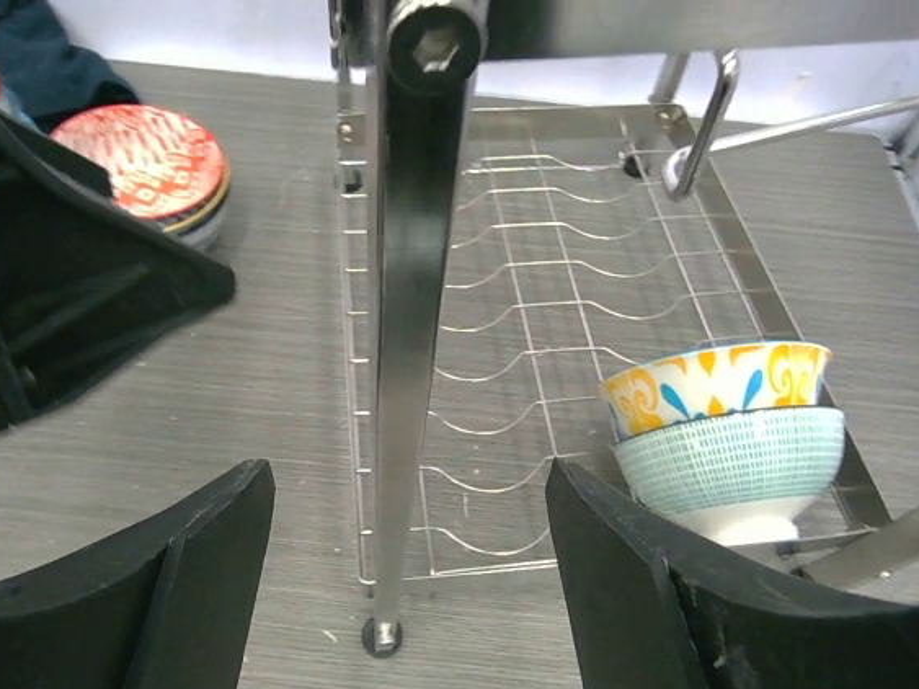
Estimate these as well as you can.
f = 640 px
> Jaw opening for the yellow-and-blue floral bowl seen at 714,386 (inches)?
I'd estimate 1.3 in.
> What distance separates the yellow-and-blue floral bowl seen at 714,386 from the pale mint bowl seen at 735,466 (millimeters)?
That's roughly 39 mm.
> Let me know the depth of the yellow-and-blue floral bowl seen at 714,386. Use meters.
Approximately 0.304 m.
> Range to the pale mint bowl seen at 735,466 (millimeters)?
Maybe 291 mm.
